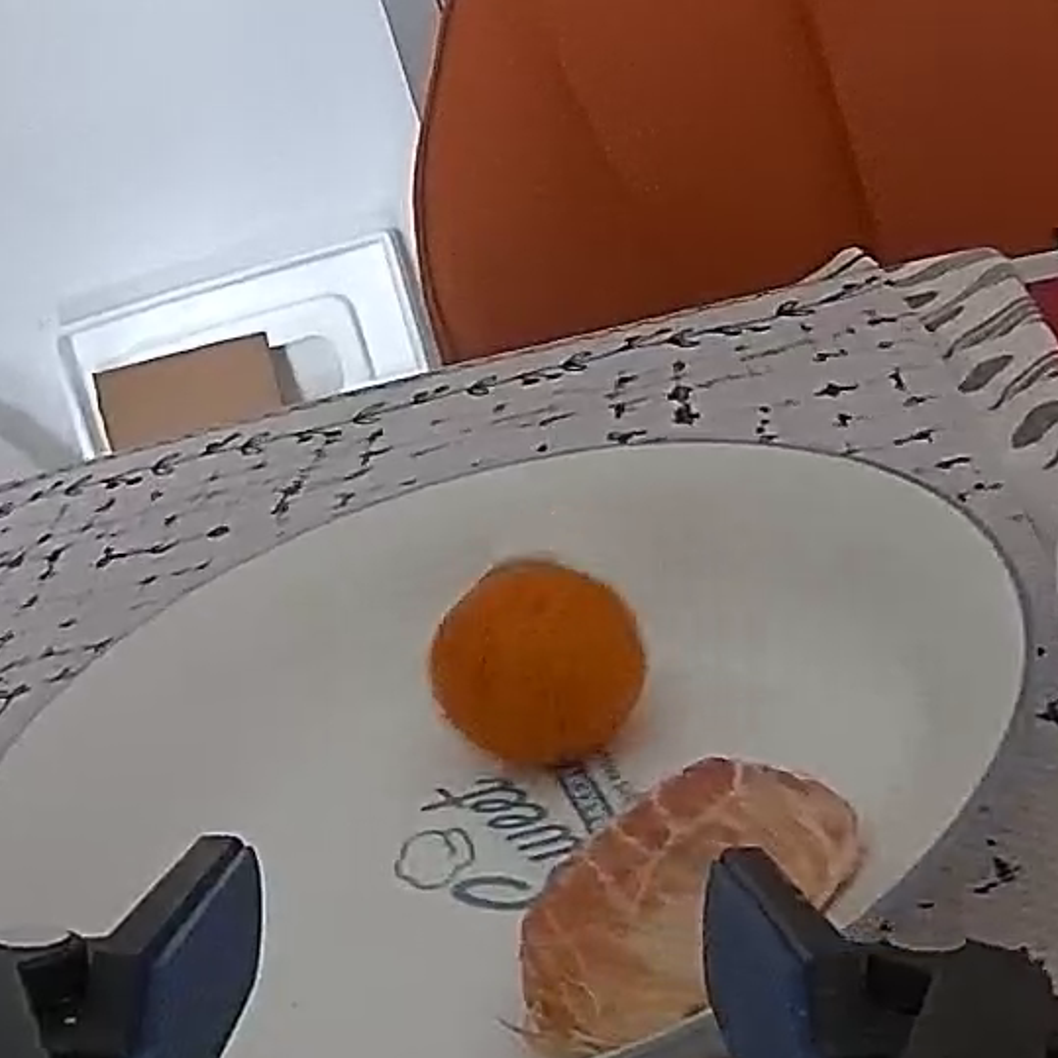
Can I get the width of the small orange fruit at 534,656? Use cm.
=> Somewhere near 4.1 cm.
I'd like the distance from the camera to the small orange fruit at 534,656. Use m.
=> The small orange fruit at 534,656 sits about 0.282 m away.
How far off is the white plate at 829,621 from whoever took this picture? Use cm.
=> About 29.0 cm from the camera.
